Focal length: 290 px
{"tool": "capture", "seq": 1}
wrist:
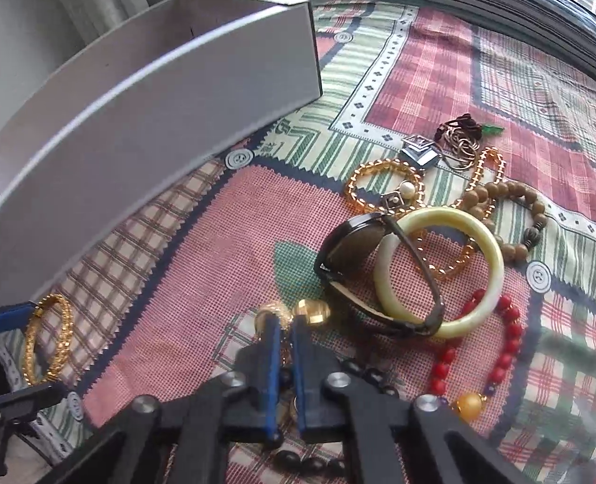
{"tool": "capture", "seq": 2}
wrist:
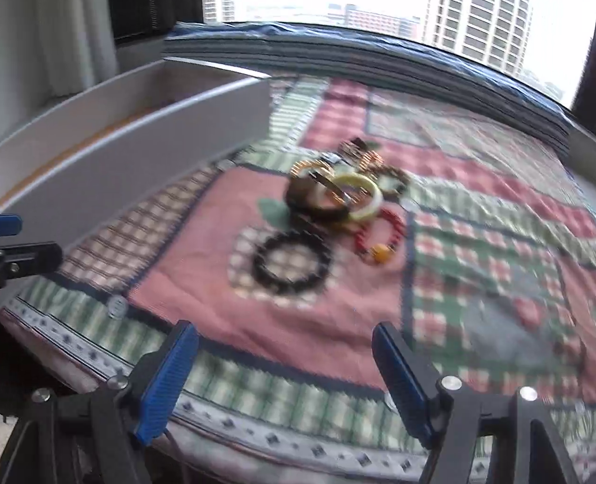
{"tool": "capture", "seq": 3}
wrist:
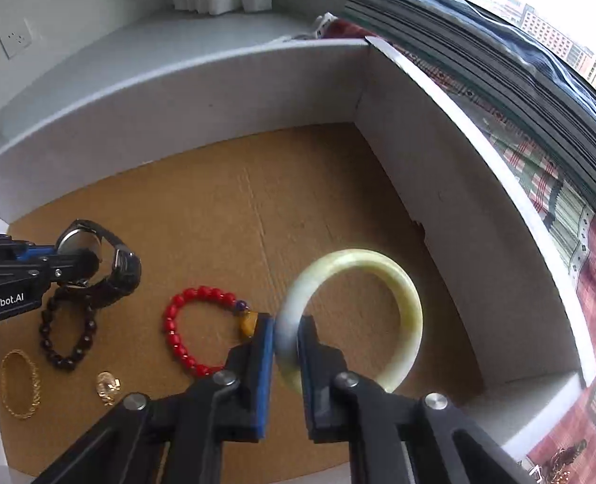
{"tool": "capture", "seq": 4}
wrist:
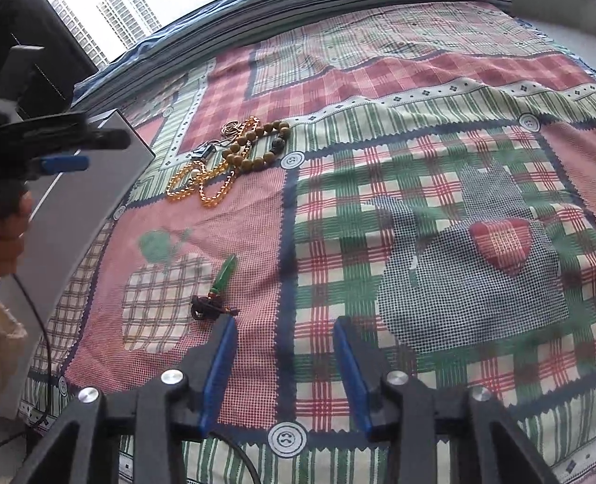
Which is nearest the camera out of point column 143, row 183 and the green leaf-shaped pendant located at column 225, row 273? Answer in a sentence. Between point column 143, row 183 and the green leaf-shaped pendant located at column 225, row 273, the lens is nearest to the green leaf-shaped pendant located at column 225, row 273.
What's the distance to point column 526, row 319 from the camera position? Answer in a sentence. Point column 526, row 319 appears at a camera distance of 13.0 cm.
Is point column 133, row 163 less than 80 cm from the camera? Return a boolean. true
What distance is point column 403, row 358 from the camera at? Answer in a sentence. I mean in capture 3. Point column 403, row 358 is at a depth of 12.4 cm.
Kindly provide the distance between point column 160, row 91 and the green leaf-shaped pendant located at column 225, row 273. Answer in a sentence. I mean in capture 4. In the real scene, point column 160, row 91 and the green leaf-shaped pendant located at column 225, row 273 are separated by 57.6 cm, point to point.
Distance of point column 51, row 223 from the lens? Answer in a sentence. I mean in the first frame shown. The distance between the lens and point column 51, row 223 is 16.5 cm.
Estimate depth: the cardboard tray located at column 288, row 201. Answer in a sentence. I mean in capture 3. As far as I can tell, the cardboard tray located at column 288, row 201 is 24.3 cm from the camera.
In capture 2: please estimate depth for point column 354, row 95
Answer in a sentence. The estimated depth of point column 354, row 95 from the camera is 55.8 cm.
